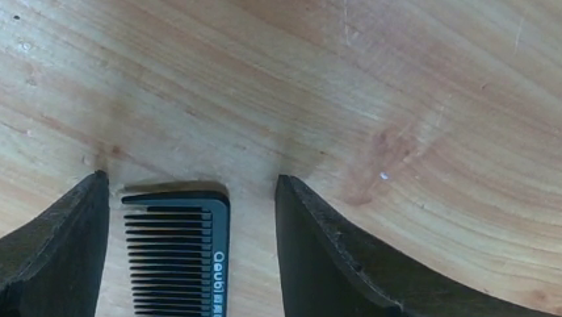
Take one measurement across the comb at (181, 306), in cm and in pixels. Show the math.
Actual size ~ 2.8 cm
Edges: (133, 306), (226, 306)
Size in the image = 226 - 133 = 93 px
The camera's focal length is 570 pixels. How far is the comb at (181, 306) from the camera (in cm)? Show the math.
Distance = focal length * actual size / size in the image = 570 * 2.8 / 93 = 17.2 cm
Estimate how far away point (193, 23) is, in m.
0.128
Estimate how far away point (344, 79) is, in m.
0.134
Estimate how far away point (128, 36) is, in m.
0.129
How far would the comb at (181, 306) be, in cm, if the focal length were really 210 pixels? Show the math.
Distance = focal length * actual size / size in the image = 210 * 2.8 / 93 = 6.3 cm
